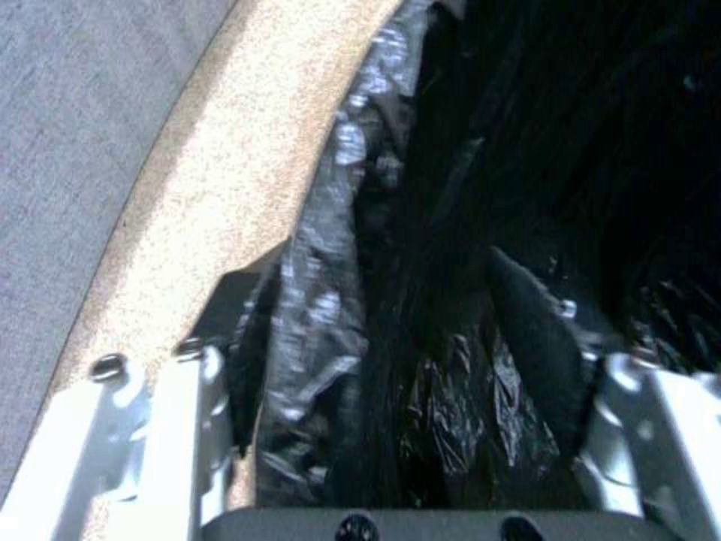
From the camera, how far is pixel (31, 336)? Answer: 31.7 cm
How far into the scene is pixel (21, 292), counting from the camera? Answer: 30.0 cm
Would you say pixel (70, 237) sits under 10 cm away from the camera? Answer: No
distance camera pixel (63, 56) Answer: 28.6 cm
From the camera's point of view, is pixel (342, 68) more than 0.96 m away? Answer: No
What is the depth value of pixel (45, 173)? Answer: 29.5 cm
